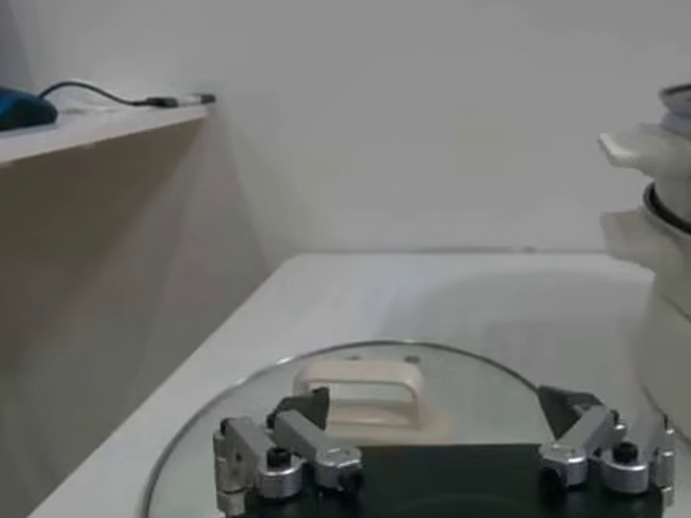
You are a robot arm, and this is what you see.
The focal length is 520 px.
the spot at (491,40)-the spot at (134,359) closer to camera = spot at (491,40)
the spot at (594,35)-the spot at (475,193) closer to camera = spot at (594,35)
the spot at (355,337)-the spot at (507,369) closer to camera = spot at (507,369)
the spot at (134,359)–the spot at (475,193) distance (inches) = 25
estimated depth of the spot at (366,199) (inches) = 28
